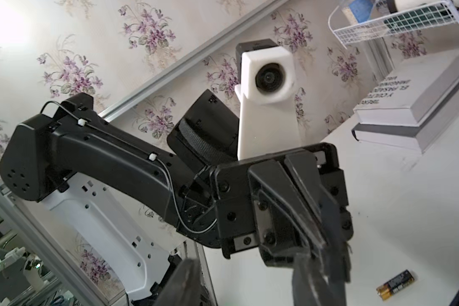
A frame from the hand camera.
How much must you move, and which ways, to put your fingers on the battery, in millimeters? 213 right; 266 down; 184 forward
